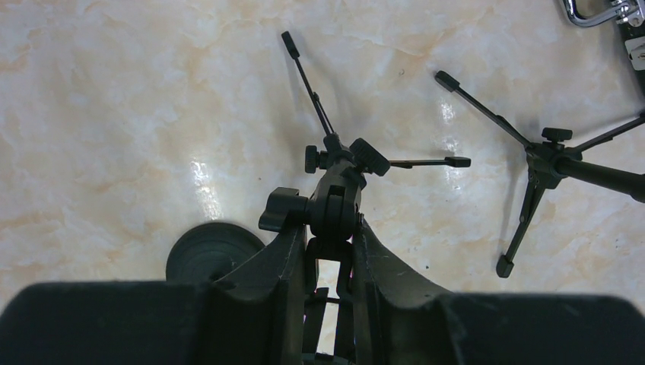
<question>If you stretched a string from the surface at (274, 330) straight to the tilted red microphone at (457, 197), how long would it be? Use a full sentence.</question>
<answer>I'd need a view that shows the tilted red microphone, and this one doesn't.</answer>
<question>Can you see a black tripod stand?</question>
<answer>Yes.</answer>
